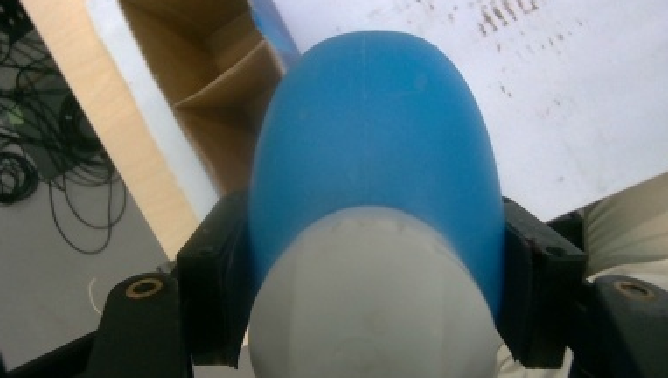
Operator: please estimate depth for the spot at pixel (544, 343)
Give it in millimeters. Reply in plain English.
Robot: The spot at pixel (544, 343) is at a depth of 78 millimeters.
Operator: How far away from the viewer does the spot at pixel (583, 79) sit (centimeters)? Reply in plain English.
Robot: Measured from the camera, the spot at pixel (583, 79) is 42.0 centimeters away.
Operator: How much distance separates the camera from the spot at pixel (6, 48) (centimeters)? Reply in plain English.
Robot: Looking through the camera, the spot at pixel (6, 48) is about 114.6 centimeters away.
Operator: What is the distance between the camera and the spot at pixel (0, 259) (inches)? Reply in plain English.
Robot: Relative to the camera, the spot at pixel (0, 259) sits at a depth of 52.1 inches.
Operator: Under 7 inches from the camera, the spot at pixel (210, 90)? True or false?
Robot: false
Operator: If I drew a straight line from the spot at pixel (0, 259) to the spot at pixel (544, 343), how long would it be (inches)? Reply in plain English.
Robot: The straight-line distance between the spot at pixel (0, 259) and the spot at pixel (544, 343) is 69.7 inches.
